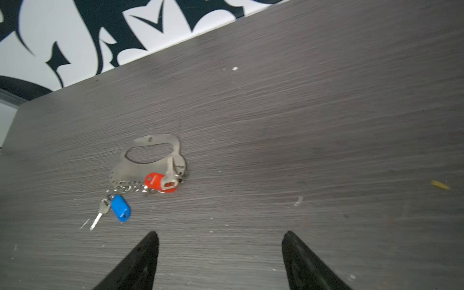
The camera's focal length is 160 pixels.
- Would the fingertips stop short of the oblong red-orange plastic tag located at x=154, y=180 with the gripper advancing 59 millimetres?
- Yep
- Quick check: is the oblong blue plastic tag located at x=120, y=208 within 500 millimetres of the fingertips on the gripper, as the crow flies?
- Yep
- Which horizontal direction must the oblong red-orange plastic tag located at x=154, y=180 itself travel to be centred in the picture?
- Right
